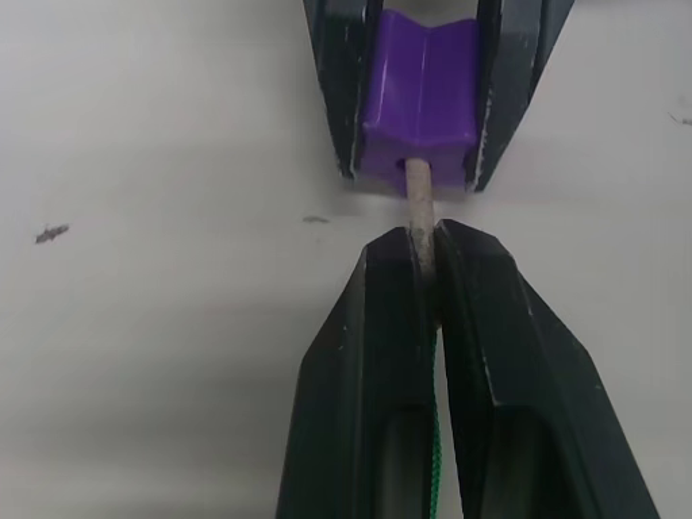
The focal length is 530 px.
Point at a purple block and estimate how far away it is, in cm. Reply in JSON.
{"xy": [421, 116], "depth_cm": 10.0}
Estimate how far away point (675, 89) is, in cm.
14.1
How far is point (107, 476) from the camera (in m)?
0.104
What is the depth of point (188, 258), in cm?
12.0
